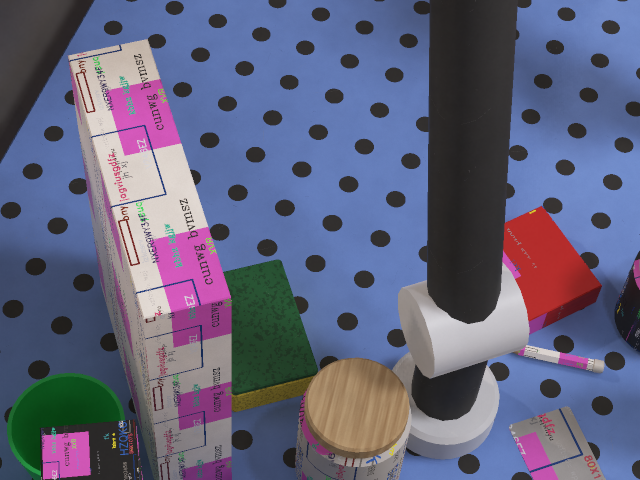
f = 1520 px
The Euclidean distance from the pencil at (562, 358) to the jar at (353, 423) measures 23.5 centimeters.
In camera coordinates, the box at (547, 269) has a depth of 125.7 centimeters.
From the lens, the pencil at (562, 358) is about 123.4 centimeters away.
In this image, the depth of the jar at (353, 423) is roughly 107.8 centimeters.
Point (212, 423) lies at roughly 105.5 centimeters from the camera.
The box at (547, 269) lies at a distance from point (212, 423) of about 34.7 centimeters.
